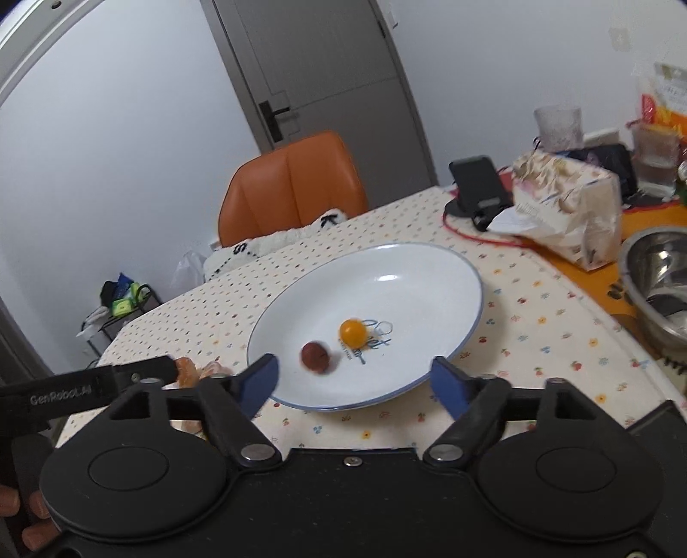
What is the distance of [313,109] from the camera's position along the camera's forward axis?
4.951ft

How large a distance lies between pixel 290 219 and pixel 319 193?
131 mm

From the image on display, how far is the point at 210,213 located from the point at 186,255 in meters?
0.283

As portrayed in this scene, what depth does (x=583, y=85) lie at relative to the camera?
512 millimetres

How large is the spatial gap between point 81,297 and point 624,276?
2602 mm

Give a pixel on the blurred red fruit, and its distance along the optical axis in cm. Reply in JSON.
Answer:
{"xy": [315, 356], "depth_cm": 26.1}

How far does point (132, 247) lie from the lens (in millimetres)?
1626

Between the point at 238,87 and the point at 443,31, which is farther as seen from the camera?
the point at 238,87

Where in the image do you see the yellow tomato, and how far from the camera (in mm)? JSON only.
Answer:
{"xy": [352, 332], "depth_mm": 269}

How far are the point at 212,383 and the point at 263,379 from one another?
0.030m

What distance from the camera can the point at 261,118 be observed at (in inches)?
58.17

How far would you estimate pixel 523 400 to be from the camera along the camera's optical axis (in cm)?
7.8

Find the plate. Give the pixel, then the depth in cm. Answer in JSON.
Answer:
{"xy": [386, 292], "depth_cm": 32.2}

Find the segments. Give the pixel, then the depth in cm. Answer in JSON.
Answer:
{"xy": [188, 371], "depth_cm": 29.9}

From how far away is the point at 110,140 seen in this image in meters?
1.318

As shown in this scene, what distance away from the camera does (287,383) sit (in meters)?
0.244

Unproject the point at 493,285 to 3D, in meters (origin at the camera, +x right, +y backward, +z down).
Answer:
(0.134, -0.286, 0.002)

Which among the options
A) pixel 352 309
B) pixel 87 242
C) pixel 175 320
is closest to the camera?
pixel 352 309

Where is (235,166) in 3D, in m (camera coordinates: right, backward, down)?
(-0.636, -1.578, -0.632)

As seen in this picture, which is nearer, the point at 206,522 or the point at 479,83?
the point at 206,522

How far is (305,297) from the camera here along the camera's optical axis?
335mm
